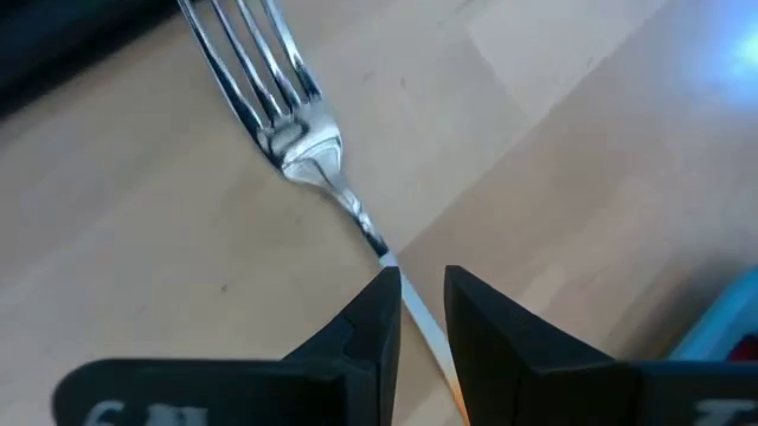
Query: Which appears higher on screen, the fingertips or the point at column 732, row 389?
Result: In the camera image, the fingertips appear higher than the point at column 732, row 389.
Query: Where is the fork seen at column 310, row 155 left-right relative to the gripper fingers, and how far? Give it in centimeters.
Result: 3 centimeters left to line up with the fork seen at column 310, row 155.
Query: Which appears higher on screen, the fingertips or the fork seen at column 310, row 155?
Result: In the image, the fork seen at column 310, row 155 appears higher than the fingertips.
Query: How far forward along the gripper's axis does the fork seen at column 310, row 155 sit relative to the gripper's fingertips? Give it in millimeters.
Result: Roughly 25 millimeters ahead of the tips.
